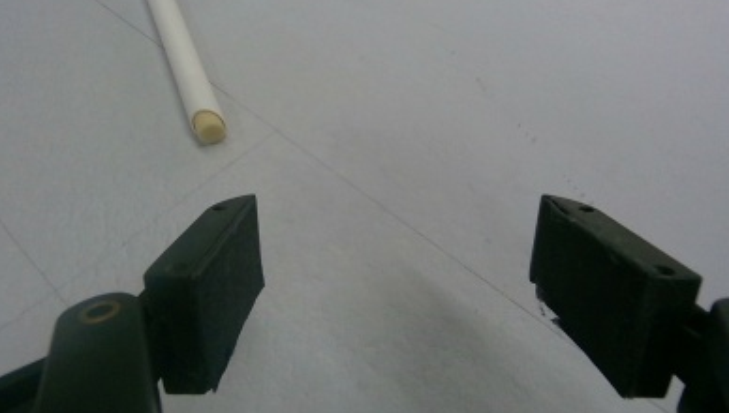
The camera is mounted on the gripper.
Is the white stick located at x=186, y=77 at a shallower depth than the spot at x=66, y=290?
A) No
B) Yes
A

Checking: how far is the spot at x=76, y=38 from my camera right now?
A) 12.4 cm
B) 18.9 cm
B

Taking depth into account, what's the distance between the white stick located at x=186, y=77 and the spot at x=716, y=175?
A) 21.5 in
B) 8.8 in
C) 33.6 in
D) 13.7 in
B

